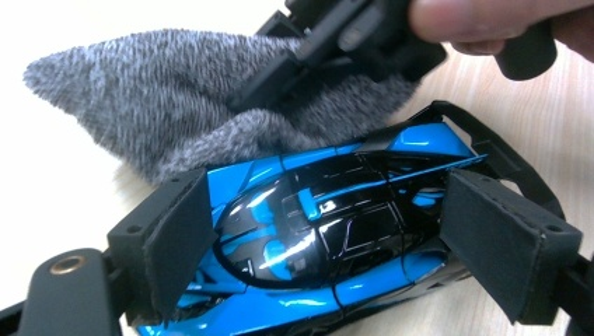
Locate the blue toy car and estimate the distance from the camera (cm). 329,231, 9.2 centimetres
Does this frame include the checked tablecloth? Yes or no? no
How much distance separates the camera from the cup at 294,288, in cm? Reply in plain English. I can't tell, because I don't see any cup.
